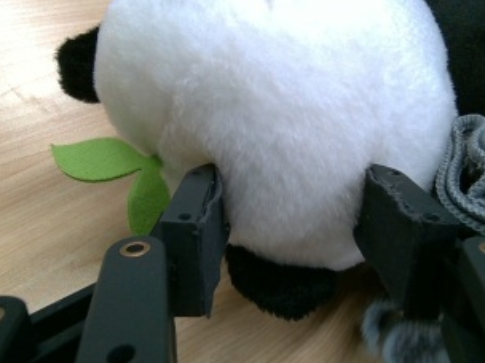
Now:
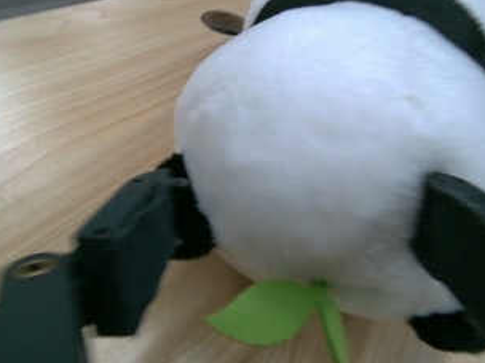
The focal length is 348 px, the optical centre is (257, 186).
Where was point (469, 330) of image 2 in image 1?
on the gripper
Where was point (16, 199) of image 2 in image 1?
[32, 98]
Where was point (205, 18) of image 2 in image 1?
out of view
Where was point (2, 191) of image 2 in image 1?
[21, 89]
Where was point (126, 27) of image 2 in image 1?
out of view
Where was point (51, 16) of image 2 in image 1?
out of view
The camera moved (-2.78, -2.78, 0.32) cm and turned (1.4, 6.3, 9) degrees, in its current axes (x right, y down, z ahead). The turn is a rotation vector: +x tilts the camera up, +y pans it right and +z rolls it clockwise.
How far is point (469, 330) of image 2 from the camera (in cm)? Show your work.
Same point in image 1: it moves with the camera, so can't triangulate
Depth ~ 9.7 cm
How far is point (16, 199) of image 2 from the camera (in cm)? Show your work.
Same point in image 1: (32, 98)
Lens distortion: small
With the camera's turn undone = (32, 98) rotated by (-1.4, -6.3, -9) degrees = (-37, 142)
Shift in y = 142 - 199 = -57 px
Pixels from centre = 142 - 186 = -44 px
Depth = (focal length * move down - pixels from centre * move ahead) / shift = (348 * (-2.78) - (-44) * 0.32) / (-57) = (-967.44 - (-14.08)) / (-57) = -953.36 / (-57) = 16.7 cm
